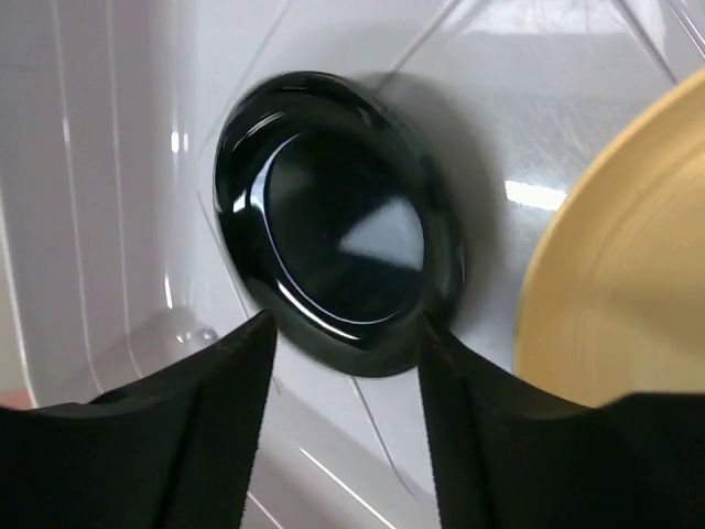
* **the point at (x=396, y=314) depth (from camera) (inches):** 8
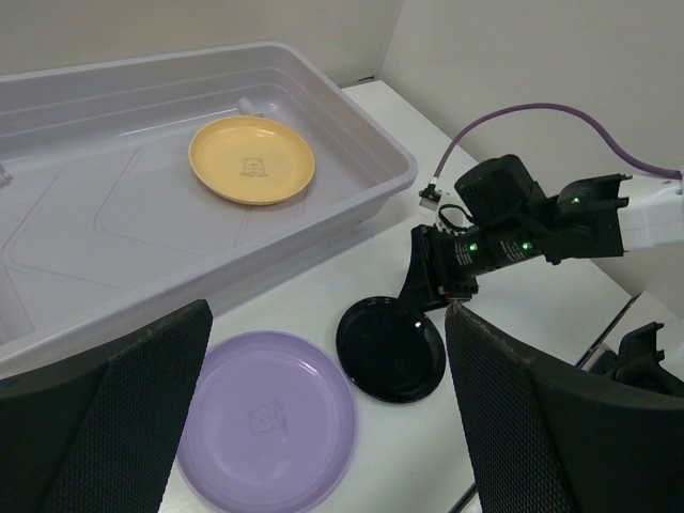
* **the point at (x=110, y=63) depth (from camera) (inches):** 24
